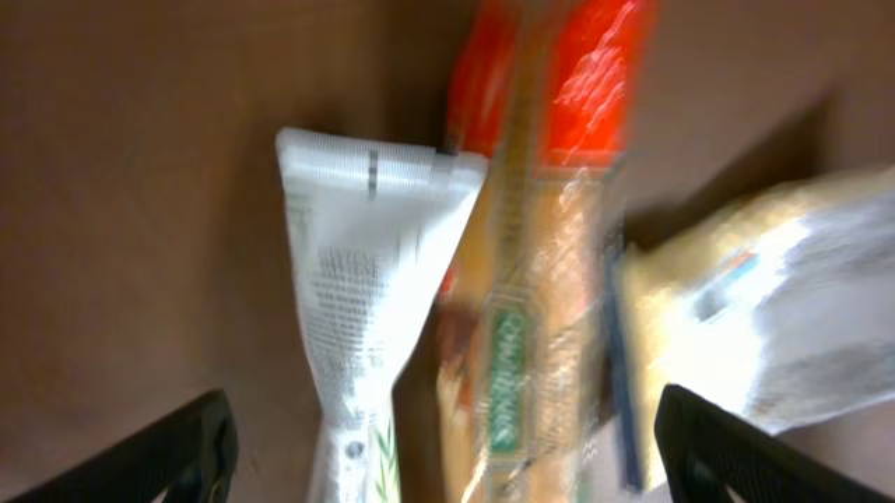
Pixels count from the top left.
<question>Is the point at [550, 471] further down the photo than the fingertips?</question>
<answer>Yes.</answer>
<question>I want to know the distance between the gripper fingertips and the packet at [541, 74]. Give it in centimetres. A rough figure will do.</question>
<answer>10 cm.</answer>
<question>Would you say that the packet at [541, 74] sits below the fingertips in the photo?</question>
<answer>No.</answer>
